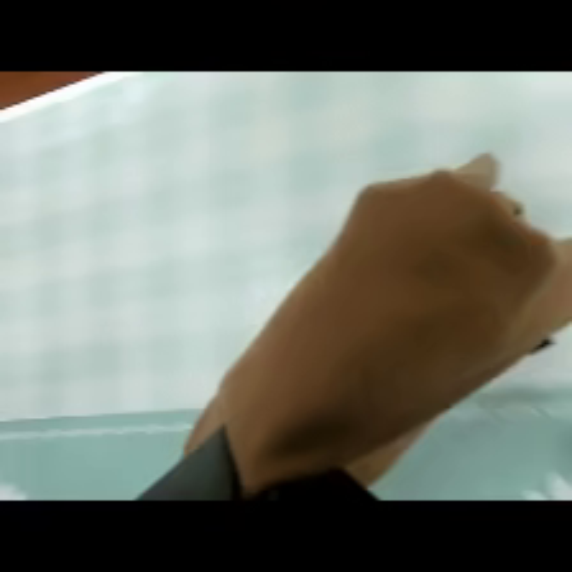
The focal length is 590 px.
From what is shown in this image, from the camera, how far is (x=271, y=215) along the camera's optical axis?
554 mm

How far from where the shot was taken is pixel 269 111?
1.829 ft

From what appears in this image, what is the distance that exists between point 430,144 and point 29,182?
45.8 centimetres

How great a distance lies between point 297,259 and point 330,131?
0.389 ft

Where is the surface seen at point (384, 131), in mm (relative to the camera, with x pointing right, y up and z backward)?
(118, 162, -507)

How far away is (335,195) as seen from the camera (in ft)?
1.726

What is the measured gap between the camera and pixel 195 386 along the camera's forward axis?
0.596 m

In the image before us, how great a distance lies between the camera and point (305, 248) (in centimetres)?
54.0

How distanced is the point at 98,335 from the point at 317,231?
0.274 meters

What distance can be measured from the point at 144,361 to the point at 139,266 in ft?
0.330

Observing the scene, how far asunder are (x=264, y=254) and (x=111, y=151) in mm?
221

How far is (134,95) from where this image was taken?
0.630 meters

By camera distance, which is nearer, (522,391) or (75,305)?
(522,391)

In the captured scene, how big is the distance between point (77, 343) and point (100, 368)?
0.138ft

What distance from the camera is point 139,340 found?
0.624 meters

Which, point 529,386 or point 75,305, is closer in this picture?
point 529,386

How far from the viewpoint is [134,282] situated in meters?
0.625

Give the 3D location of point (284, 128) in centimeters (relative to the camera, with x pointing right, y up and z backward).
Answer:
(3.4, 17.8, -55.0)

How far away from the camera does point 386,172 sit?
505 mm

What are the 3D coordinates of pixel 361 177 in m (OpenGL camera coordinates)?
(0.099, 0.124, -0.515)

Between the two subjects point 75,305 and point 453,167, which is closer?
point 453,167
